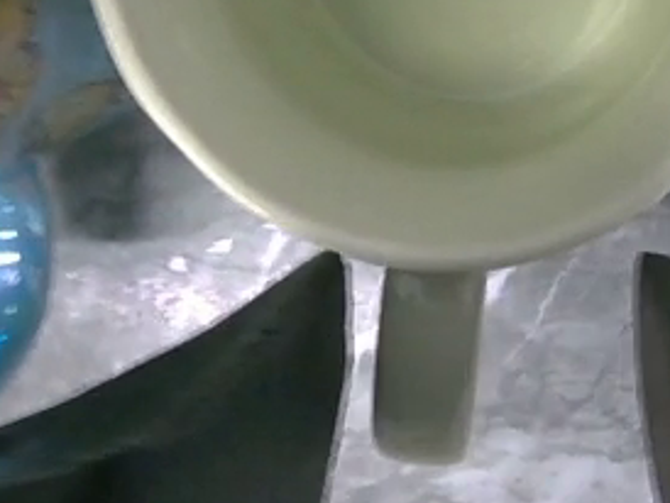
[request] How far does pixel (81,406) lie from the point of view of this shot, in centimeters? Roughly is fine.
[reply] 10 centimeters.
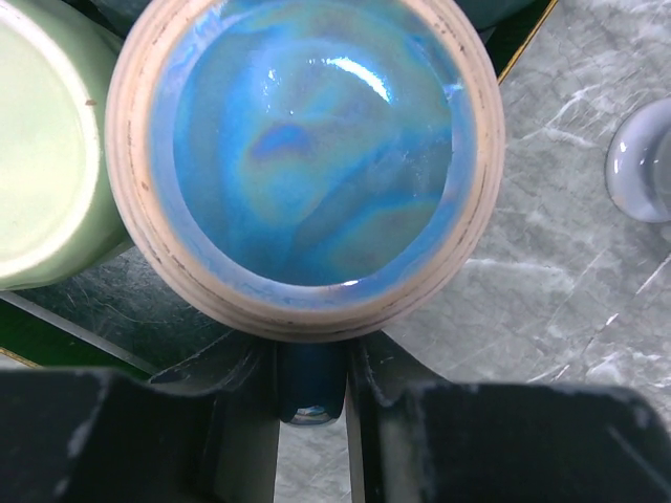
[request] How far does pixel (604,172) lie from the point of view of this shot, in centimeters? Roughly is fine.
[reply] 22 centimeters.
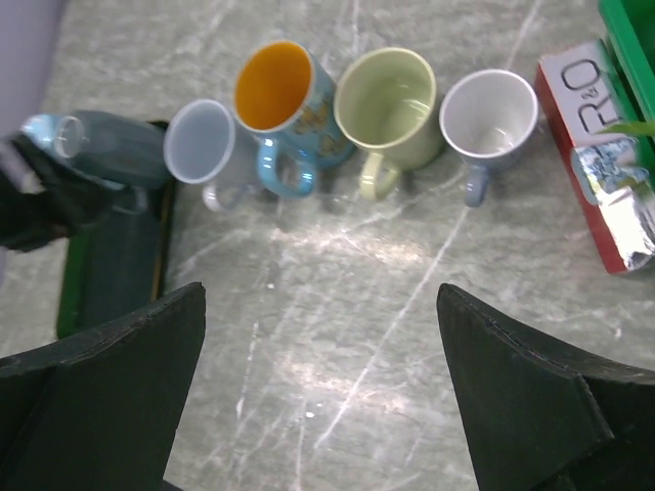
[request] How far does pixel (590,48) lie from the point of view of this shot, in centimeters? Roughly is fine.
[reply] 32 centimeters.
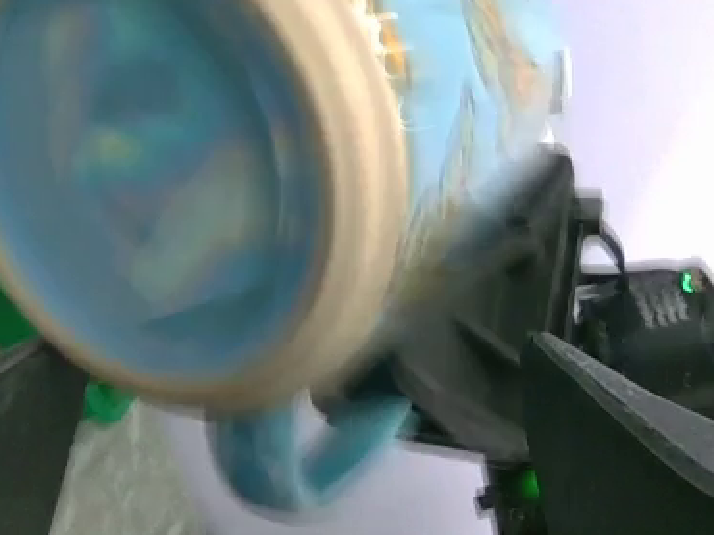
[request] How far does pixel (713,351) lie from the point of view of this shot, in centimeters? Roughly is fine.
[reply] 29 centimeters.
